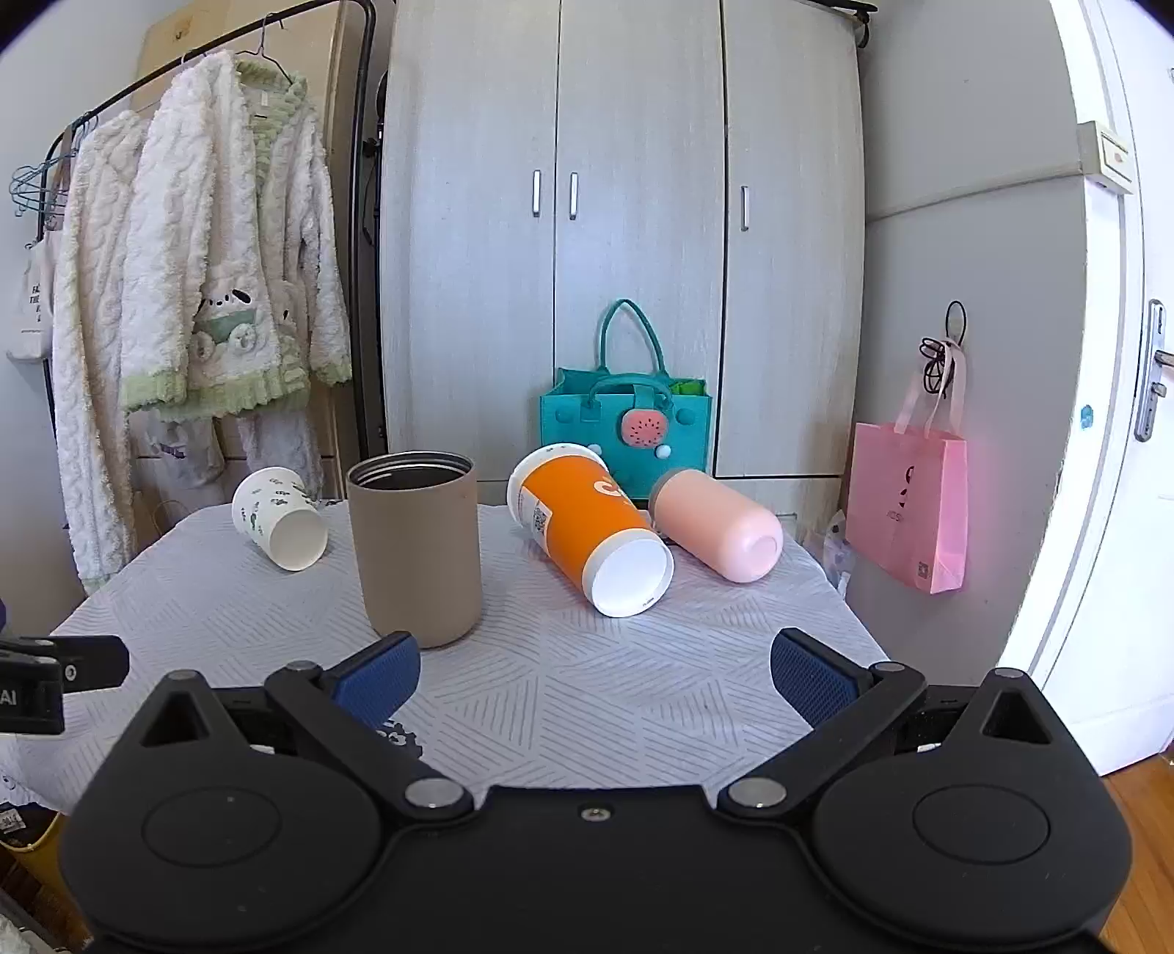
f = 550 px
Could you tell me the width of the pink cup at <706, 518> (meters)? Reply in plain English.
0.058 meters
With the gripper opened to 0.1 meters, will the orange cup at <560, 494> fit between the fingers? Return a boolean.
True
depth from camera for the pink cup at <706, 518>
Measure in meters. Reply in plain English.
About 0.395 meters from the camera.
depth of the tan tumbler at <413, 501>
Measure in meters. Reply in plain English.
The camera is 0.267 meters from the tan tumbler at <413, 501>.
Say the depth of the pink bag at <907, 494>. Measure in meters. Reply in plain English.
0.858 meters.
